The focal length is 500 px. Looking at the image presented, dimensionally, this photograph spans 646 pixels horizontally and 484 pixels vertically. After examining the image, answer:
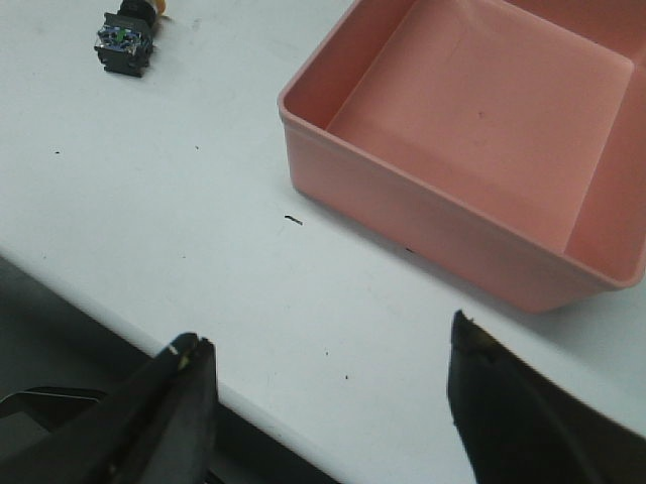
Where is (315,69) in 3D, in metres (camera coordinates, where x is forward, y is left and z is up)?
(0.335, 0.003, 0.108)

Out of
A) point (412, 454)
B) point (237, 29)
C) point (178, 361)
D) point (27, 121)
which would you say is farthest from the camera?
point (237, 29)

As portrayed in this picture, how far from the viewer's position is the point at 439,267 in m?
0.381

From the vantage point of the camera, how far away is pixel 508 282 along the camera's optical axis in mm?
343

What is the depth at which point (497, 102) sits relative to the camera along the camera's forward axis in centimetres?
45.2

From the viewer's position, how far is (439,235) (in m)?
0.335

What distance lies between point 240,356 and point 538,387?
0.280 meters

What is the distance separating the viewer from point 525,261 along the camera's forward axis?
1.006ft

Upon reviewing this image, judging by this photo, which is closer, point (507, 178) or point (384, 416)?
point (384, 416)

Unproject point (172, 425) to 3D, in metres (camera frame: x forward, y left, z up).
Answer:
(0.089, 0.026, -0.035)

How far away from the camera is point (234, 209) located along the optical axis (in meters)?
0.388

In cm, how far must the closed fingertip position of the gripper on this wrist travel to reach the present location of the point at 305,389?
23.2

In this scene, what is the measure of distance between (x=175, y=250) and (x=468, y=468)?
0.251 meters

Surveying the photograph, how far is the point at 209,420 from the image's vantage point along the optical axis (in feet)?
0.359

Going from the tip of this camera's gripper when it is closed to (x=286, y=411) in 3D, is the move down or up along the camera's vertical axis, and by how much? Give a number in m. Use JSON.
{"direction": "down", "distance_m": 0.088}

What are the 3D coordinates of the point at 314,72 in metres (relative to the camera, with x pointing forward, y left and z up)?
(0.336, 0.004, 0.107)

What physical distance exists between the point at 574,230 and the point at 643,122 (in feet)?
0.320

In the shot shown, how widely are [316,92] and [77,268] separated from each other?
21.2cm

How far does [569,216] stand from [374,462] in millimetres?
249

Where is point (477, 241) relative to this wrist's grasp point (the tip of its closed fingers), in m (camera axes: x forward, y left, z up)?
(0.198, -0.097, 0.025)

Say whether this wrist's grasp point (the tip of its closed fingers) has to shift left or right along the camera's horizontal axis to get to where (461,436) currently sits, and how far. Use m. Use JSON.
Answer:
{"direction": "right", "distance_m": 0.028}

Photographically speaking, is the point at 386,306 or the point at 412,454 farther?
the point at 386,306

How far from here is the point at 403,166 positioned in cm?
41.4

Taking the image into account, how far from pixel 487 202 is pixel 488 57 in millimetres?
156

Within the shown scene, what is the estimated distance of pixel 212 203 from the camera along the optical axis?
38.8 cm

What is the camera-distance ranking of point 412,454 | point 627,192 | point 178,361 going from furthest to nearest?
point 627,192 → point 412,454 → point 178,361

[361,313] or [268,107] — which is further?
[268,107]
